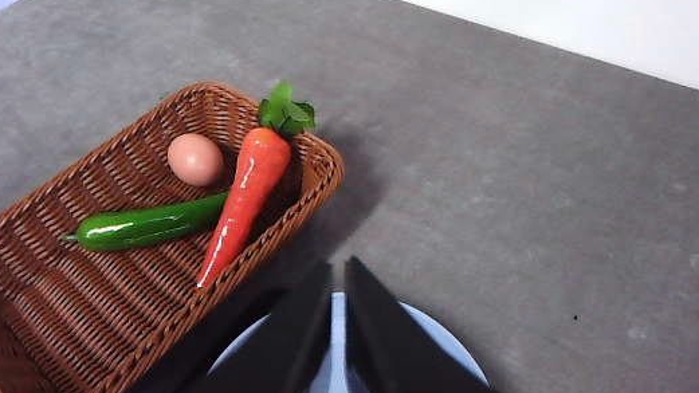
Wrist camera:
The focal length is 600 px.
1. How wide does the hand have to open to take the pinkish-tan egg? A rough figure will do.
around 52 mm
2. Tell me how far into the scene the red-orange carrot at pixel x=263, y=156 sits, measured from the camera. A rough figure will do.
around 483 mm
